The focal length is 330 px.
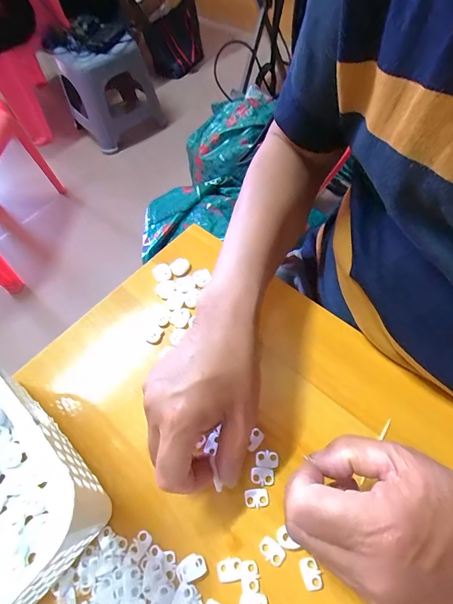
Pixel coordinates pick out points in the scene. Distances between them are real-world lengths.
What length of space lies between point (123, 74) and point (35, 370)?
4.280 ft

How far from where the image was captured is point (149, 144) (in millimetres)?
1357

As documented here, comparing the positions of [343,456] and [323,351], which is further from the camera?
[323,351]

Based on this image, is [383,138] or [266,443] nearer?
[383,138]

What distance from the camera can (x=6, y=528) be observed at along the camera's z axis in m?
0.265

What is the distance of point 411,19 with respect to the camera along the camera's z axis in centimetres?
17.9

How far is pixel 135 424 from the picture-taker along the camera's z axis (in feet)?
1.012

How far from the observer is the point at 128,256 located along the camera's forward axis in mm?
1311

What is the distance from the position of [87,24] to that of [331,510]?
5.466 ft

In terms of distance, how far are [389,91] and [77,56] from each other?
122.9cm

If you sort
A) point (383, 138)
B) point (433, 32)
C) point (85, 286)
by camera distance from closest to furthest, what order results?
1. point (433, 32)
2. point (383, 138)
3. point (85, 286)

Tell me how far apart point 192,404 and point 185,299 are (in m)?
0.158

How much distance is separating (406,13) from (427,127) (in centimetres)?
5.9

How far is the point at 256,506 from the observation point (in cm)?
26.5

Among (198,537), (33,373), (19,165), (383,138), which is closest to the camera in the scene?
(383,138)

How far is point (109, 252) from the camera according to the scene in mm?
1269

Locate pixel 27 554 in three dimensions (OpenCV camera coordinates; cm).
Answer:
(-15.2, 19.4, 25.5)

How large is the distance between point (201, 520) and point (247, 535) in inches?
1.50

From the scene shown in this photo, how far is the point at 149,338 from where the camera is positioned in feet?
1.128

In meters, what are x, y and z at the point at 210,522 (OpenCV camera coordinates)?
(-0.013, 0.175, 0.265)

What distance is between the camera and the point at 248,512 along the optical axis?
0.266 metres

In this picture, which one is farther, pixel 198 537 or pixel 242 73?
pixel 242 73

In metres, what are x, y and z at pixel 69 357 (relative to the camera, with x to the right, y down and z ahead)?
(-0.162, 0.058, 0.343)
